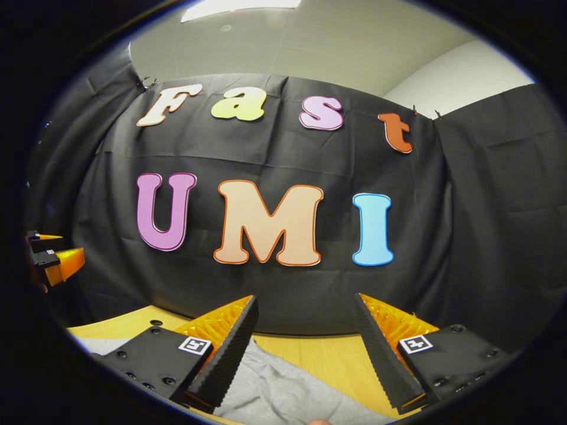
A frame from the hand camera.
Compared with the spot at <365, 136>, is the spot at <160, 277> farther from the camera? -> No.
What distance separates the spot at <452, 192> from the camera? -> 731mm.
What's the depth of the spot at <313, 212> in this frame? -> 659mm.
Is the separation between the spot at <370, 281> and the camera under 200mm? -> No.
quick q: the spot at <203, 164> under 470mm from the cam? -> No.
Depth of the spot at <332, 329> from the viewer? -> 569mm.
